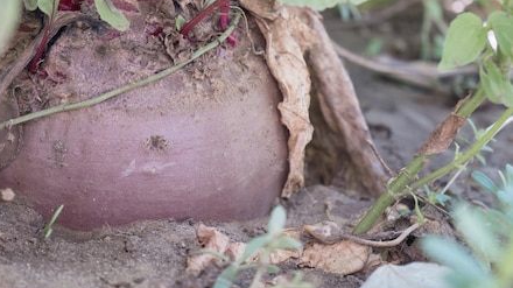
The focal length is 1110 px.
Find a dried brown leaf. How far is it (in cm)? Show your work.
Pixel: (287, 75)
Endpoints: (273, 0), (301, 187)
Span in the image = sqrt((301 - 273)^2 + (187 - 0)^2) = 189 px
True span: about 7.2 cm
Distance from the camera = focal length * true span / span in the image = 1110 * 7.2 / 189 = 42.3 cm
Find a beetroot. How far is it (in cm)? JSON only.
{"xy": [132, 133], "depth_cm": 38.3}
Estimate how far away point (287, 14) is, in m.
0.426
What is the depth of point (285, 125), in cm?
41.9
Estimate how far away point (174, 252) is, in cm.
36.7
